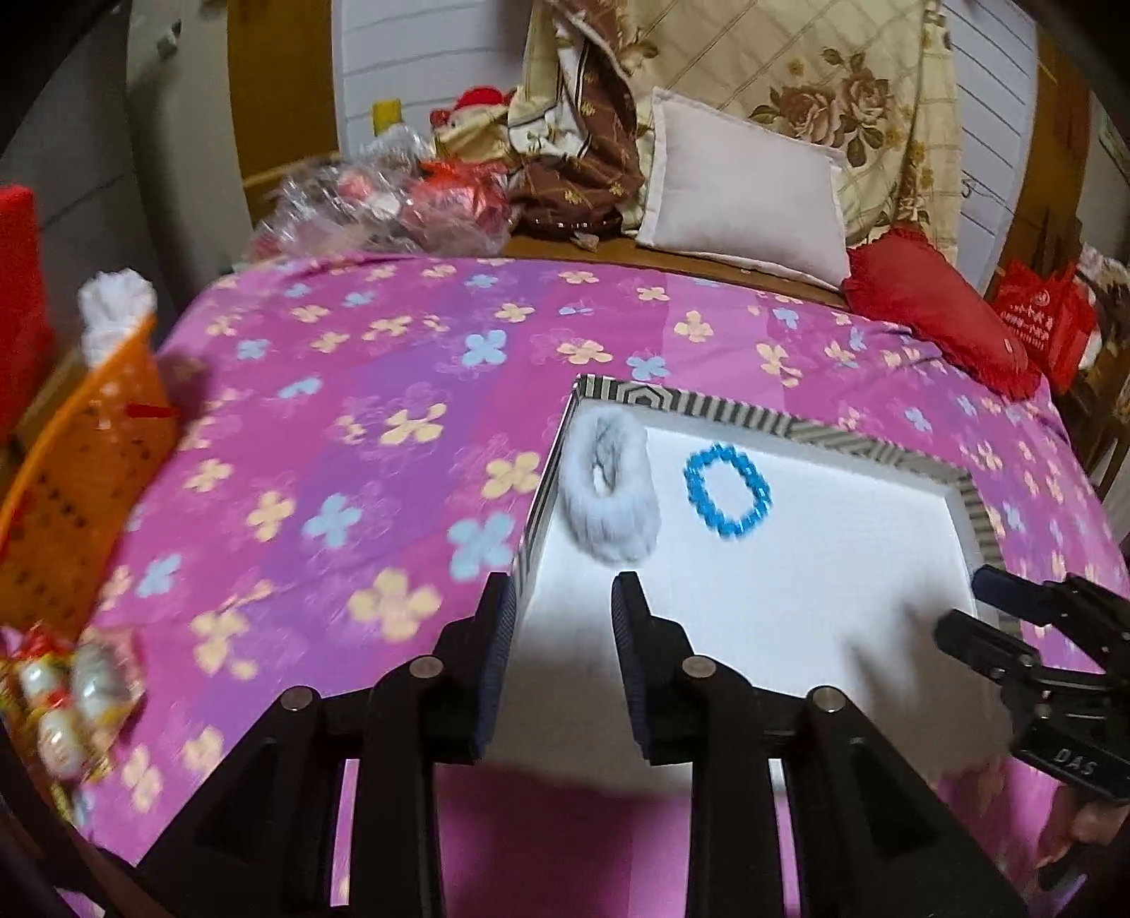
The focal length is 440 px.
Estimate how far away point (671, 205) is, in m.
0.616
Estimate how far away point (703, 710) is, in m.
0.066
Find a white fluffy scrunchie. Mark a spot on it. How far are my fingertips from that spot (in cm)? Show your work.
Where the fingertips would meet: pixel (564, 587), depth ≈ 13.1 cm
White fluffy scrunchie: pixel (606, 486), depth ≈ 21.5 cm
Ahead = object depth − fingertip depth = 21.5 − 13.1 = 8.4 cm
Right of the fingertips ≈ 2.0 cm
Down from the fingertips ≈ -2.9 cm
Straight-line distance = √(ahead² + right² + down²) = √(8.4² + 2.0² + (-2.9)²) = 9.1 cm
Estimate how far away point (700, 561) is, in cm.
23.0
